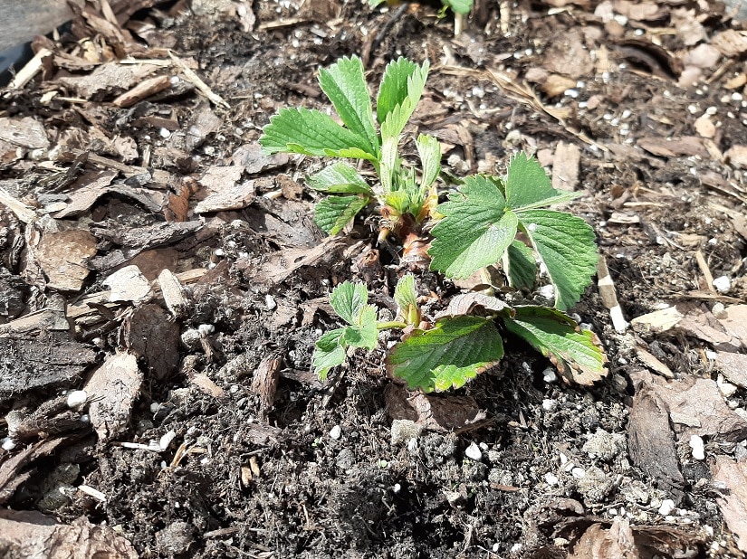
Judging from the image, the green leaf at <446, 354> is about 42 mm long.
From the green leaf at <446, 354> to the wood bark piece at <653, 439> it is 85 mm.
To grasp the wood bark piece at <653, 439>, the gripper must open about 17 mm.
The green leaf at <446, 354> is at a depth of 337 mm.
